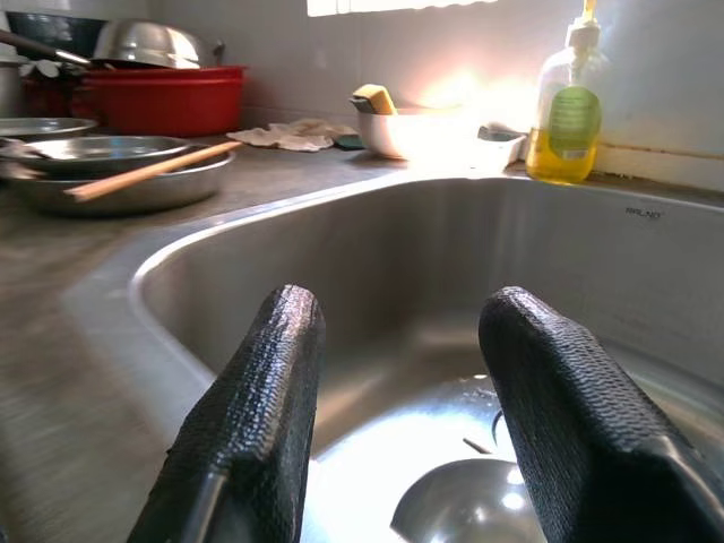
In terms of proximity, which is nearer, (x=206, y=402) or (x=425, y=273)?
(x=206, y=402)

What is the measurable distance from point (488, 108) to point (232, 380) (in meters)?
0.606

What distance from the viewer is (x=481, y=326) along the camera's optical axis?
10.9 cm

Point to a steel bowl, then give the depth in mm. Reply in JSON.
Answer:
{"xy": [476, 516], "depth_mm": 298}

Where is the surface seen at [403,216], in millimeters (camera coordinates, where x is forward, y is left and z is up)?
(492, -45, 53)

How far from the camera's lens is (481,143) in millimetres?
535

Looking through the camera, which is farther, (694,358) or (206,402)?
(694,358)

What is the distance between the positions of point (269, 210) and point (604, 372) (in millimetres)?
339

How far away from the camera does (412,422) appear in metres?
0.450

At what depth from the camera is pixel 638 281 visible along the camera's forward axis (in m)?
0.462

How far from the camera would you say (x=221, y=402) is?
0.063 m

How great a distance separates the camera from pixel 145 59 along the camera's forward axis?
0.757 metres

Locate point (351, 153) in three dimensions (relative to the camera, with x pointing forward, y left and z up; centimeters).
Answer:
(64.0, 1.4, 15.7)

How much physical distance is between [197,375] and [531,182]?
43.7 centimetres

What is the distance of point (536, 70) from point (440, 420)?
0.416m

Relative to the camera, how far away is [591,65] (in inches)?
17.95

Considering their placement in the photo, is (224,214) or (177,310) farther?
(224,214)

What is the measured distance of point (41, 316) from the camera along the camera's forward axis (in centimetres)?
21.2
